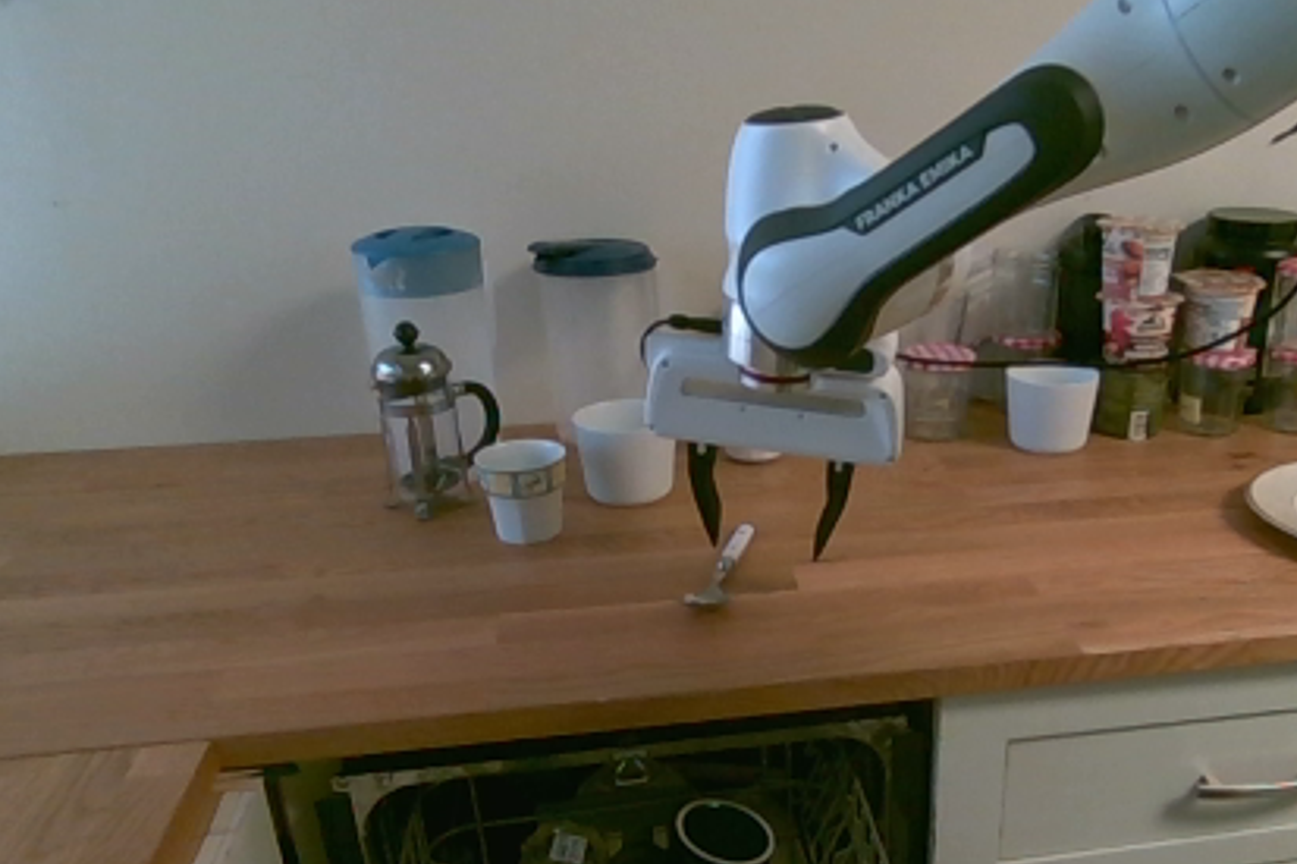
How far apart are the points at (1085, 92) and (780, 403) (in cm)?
36.4
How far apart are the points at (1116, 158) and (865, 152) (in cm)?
21.6
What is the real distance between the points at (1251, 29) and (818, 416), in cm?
42.7
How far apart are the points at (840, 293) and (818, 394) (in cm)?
20.1
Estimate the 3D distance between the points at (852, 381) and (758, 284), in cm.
17.2
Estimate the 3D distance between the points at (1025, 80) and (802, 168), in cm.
20.9
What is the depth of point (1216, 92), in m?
0.64
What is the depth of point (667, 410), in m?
0.97
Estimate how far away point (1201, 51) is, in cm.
62.8
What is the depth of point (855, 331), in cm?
76.1
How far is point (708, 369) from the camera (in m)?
0.94
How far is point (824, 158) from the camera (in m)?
0.83
